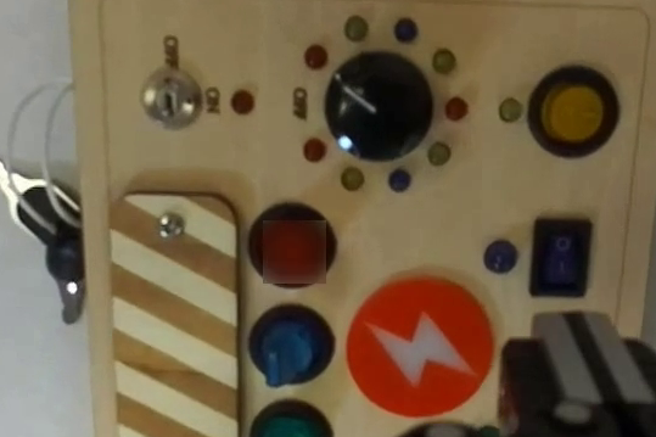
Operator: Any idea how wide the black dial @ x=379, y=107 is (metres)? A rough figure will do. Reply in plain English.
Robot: From the image, the width of the black dial @ x=379, y=107 is estimated at 0.03 metres.
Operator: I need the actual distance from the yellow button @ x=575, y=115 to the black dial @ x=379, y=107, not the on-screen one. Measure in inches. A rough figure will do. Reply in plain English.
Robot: The vector from the yellow button @ x=575, y=115 to the black dial @ x=379, y=107 has a length of 2 inches.
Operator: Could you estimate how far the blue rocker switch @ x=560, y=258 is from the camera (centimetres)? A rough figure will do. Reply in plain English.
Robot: From the lens, the blue rocker switch @ x=560, y=258 is about 24 centimetres away.
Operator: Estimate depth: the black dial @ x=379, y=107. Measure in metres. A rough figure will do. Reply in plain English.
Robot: The depth of the black dial @ x=379, y=107 is 0.22 metres.
